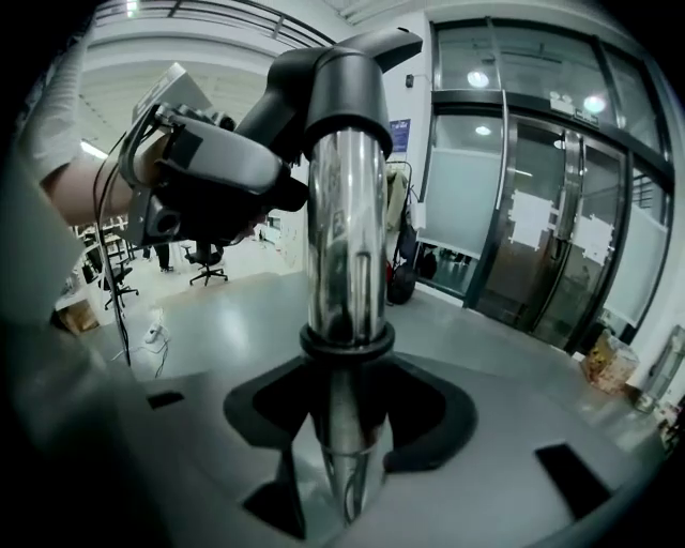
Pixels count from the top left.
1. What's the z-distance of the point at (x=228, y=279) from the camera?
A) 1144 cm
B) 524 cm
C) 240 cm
C
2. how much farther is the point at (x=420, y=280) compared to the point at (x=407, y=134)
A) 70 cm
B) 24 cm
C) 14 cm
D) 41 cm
A
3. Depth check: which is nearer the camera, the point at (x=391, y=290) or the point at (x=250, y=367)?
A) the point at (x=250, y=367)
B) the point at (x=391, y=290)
A
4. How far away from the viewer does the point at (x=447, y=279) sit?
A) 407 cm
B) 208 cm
B
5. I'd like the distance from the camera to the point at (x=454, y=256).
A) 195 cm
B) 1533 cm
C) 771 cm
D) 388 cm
A
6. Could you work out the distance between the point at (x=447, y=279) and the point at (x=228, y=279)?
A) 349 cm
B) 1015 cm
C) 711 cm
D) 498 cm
A
